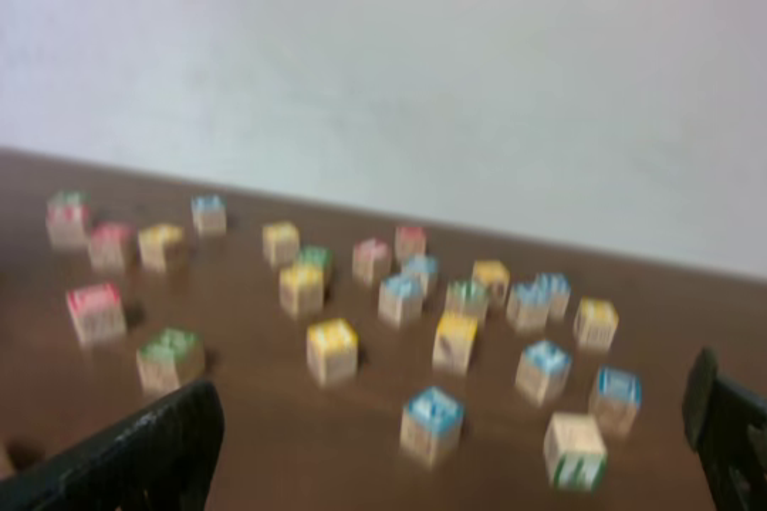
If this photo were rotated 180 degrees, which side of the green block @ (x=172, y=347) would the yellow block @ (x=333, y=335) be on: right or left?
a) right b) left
b)
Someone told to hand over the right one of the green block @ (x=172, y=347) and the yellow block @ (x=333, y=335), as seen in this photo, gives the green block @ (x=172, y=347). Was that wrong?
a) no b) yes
b)
